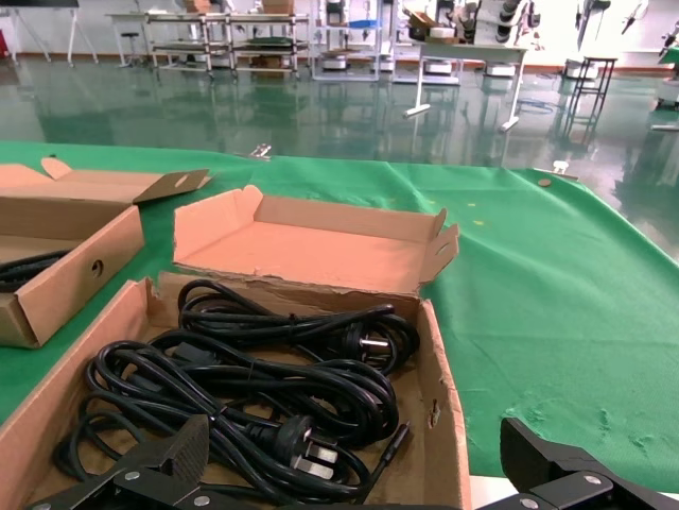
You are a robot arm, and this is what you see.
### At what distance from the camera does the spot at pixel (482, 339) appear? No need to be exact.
0.4 m

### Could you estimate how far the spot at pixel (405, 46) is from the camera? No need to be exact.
4.6 m

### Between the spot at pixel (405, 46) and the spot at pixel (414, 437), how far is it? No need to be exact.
5.0 m

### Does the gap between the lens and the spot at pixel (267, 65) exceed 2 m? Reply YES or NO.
YES

